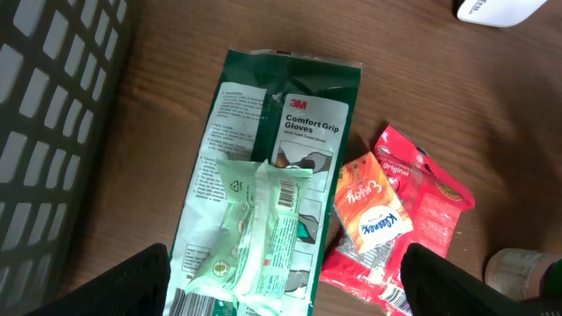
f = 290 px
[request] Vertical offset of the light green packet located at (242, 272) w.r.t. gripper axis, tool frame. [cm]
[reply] Nudge it 10.1 centimeters down.
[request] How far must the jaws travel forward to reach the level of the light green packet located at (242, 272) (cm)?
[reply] Roughly 8.5 centimeters ahead of the tips.
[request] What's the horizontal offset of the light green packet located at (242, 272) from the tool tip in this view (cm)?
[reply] I'd say 3.0 centimeters to the left.
